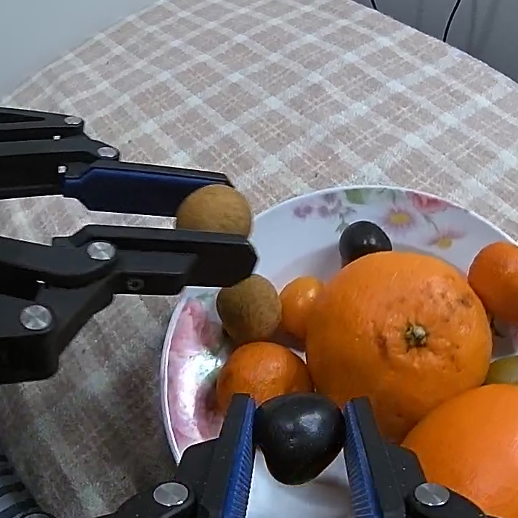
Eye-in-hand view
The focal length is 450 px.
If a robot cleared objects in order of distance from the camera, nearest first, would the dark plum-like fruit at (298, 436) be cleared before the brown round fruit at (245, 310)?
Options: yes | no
yes
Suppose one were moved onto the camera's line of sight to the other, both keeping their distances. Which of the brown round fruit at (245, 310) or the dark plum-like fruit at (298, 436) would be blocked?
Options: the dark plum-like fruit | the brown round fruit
the brown round fruit
